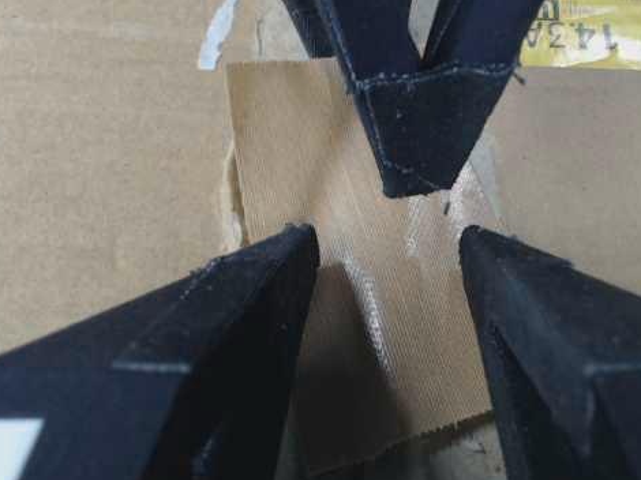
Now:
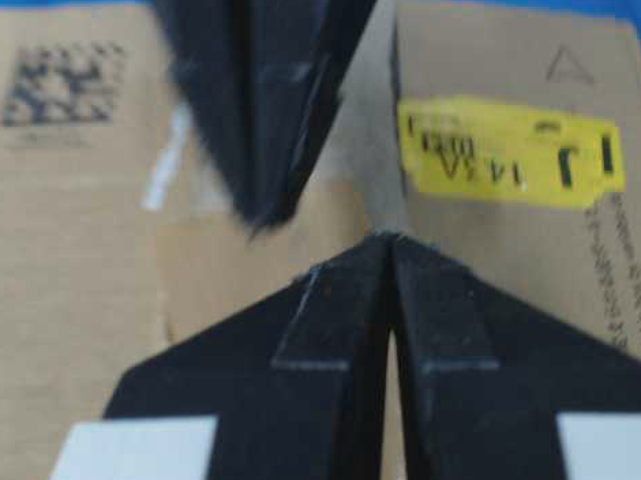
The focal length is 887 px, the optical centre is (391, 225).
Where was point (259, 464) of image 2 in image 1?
on the gripper
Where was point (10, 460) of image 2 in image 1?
[58, 321]
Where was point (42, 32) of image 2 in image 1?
out of view
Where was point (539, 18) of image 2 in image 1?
out of view
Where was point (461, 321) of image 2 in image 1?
on the gripper
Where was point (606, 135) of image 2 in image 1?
out of view
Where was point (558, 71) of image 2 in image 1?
out of view
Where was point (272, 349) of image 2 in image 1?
on the gripper
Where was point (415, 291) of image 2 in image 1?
on the gripper
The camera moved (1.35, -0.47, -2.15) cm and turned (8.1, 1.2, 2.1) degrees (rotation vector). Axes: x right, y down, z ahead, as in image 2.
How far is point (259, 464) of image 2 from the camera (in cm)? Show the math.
In image 1: it moves with the camera, so can't triangulate
Depth: about 8.1 cm
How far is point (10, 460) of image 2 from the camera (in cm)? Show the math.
In image 1: (58, 321)
Lens distortion: small
Without the rotation = (58, 321) rotated by (-8.1, -1.2, -2.1) degrees = (34, 465)
Shift in x = 34 - 10 = 24 px
Pixels from centre = 34 - 391 = -357 px
Depth = (focal length * move right - pixels from centre * move ahead) / shift = (887 * 1.35 - (-357) * (-2.15)) / 24 = (1197.45 - 767.55) / 24 = 429.9 / 24 = 17.9 cm
